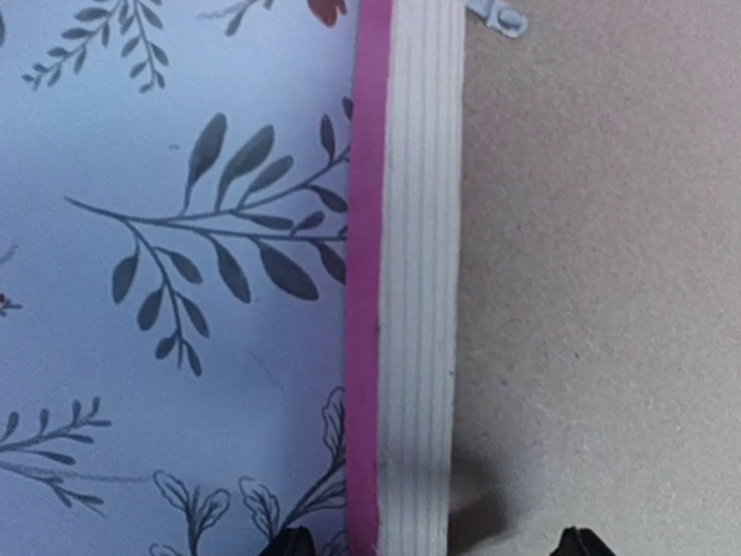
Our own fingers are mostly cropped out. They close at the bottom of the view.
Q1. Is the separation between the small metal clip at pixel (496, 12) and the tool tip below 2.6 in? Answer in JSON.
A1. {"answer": false}

